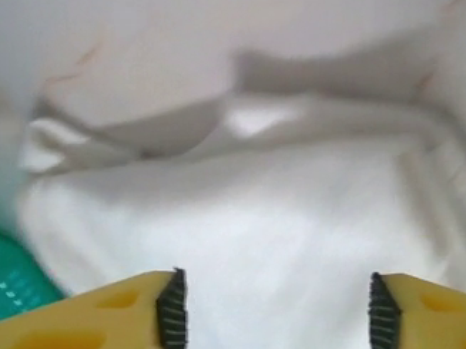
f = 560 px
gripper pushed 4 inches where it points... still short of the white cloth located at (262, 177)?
No.

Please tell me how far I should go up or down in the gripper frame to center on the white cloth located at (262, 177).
Down 0.8 inches.

